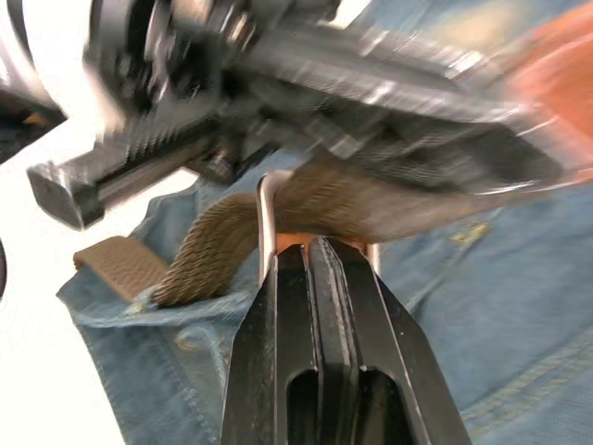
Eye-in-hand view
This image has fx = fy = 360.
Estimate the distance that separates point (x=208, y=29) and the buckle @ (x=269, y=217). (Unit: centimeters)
4.8 centimeters

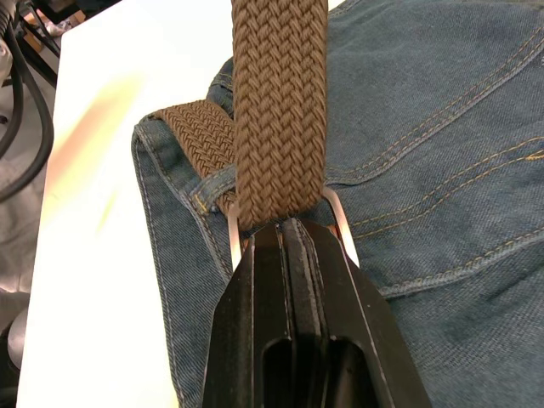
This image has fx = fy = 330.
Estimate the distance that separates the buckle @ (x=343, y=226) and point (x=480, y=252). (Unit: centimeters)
6.1 centimeters

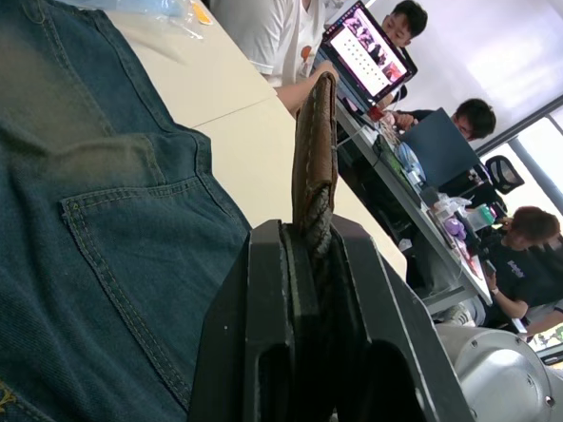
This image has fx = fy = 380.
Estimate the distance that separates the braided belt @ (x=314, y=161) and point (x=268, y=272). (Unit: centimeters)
2.6 centimeters

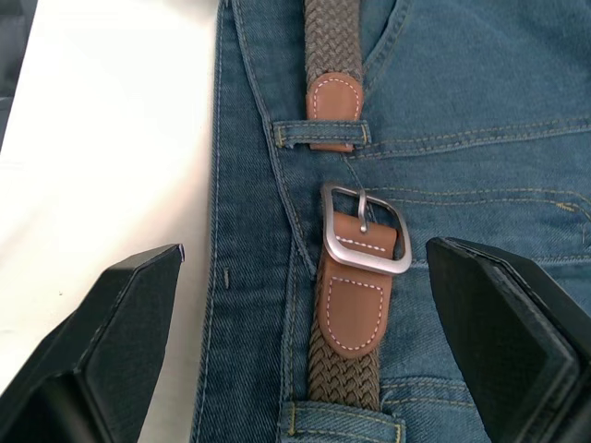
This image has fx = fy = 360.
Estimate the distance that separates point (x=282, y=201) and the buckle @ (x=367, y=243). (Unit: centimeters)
3.7 centimeters

